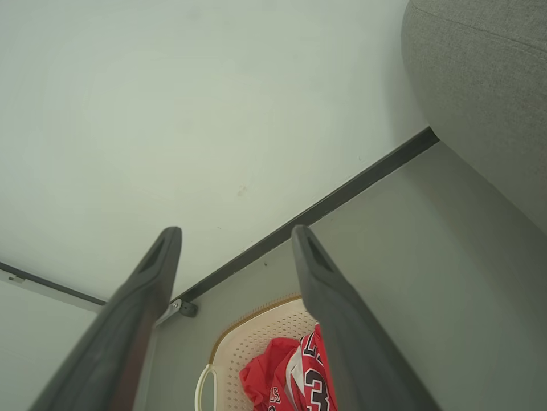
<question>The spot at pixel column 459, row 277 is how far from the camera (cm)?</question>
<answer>46.3 centimeters.</answer>
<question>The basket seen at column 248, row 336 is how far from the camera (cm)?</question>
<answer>54.3 centimeters.</answer>
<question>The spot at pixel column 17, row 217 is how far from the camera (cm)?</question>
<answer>61.6 centimeters.</answer>
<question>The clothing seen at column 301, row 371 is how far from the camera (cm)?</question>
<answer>47.1 centimeters.</answer>
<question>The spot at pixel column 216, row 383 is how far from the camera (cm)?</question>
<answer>49.3 centimeters.</answer>
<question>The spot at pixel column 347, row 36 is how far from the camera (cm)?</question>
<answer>47.3 centimeters.</answer>
